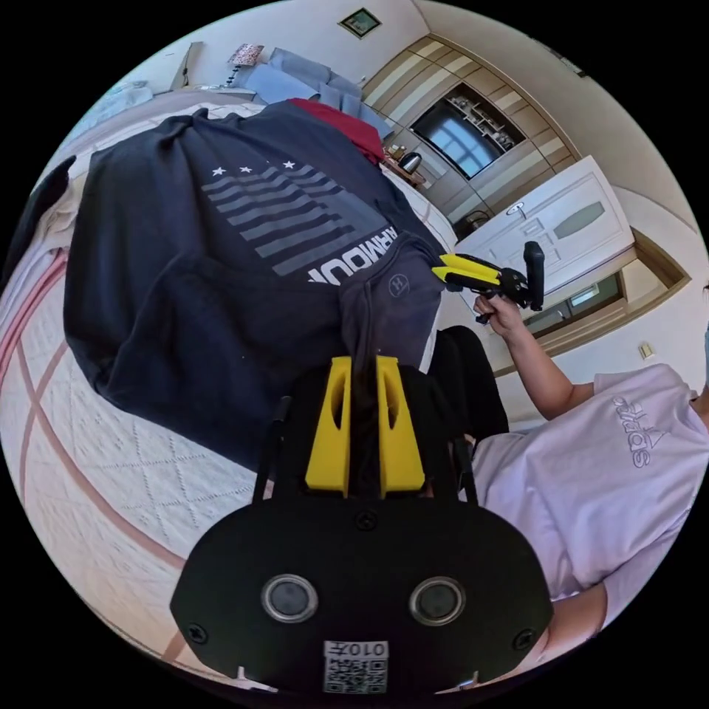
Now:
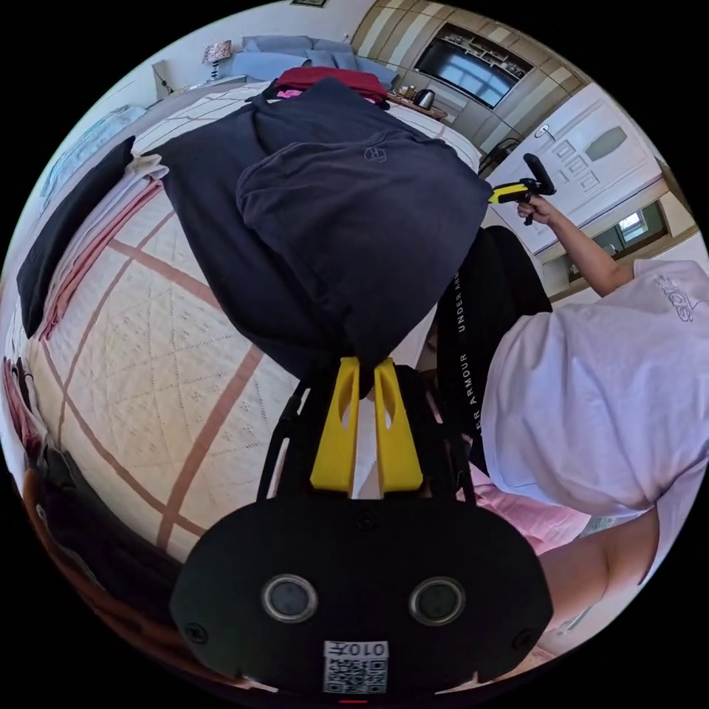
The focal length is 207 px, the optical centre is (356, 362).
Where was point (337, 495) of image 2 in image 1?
on the gripper
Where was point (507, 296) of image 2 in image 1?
[462, 420]
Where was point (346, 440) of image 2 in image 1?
moved
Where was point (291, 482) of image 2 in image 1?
on the gripper
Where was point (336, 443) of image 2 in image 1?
moved
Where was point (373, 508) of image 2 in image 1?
on the gripper
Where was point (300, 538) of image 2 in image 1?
on the gripper
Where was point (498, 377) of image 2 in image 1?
hidden
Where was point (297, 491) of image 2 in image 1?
on the gripper
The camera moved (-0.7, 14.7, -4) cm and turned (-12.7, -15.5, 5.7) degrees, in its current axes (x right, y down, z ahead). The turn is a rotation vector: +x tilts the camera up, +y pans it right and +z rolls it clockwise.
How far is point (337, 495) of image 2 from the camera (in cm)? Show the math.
In image 1: it moves with the camera, so can't triangulate
Depth: about 6.0 cm
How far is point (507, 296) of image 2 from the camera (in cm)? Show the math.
In image 1: (462, 420)
Lens distortion: too large to triangulate
Depth: about 34.6 cm
